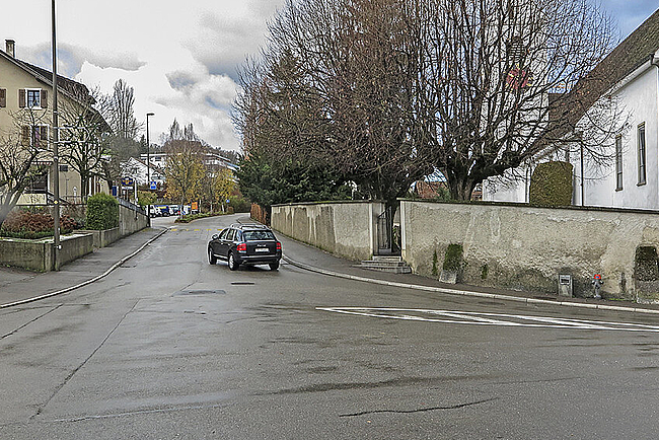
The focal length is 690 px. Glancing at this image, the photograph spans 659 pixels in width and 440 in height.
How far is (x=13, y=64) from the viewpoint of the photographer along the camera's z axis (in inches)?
2015

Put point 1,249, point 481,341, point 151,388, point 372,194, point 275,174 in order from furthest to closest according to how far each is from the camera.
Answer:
point 275,174 → point 372,194 → point 1,249 → point 481,341 → point 151,388

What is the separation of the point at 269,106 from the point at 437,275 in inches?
439

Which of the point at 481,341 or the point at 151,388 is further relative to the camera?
the point at 481,341

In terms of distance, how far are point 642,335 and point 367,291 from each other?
8.64 m

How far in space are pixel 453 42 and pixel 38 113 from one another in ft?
119

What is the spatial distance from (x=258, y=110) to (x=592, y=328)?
68.6 ft

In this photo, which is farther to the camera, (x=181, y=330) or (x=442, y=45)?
(x=442, y=45)

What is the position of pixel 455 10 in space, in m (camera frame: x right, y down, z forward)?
(4.38, -7.27, 23.84)

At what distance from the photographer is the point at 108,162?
50265 mm

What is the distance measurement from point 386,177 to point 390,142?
5.43 m

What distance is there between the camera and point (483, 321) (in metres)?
13.5

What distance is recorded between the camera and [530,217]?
20.6 metres

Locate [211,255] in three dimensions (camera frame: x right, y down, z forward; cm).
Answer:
(-479, 146, 2791)

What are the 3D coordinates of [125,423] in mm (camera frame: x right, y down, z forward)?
(-1828, 1819, 6170)

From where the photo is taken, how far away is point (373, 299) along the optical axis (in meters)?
17.5

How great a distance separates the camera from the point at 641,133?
26.8 metres

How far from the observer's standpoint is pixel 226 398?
7.02 m

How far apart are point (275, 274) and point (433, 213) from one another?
5987 millimetres

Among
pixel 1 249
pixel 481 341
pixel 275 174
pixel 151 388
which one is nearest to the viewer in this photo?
pixel 151 388

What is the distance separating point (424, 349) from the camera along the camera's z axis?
10.00 m

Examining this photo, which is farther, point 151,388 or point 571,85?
point 571,85

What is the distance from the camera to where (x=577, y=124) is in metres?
24.5
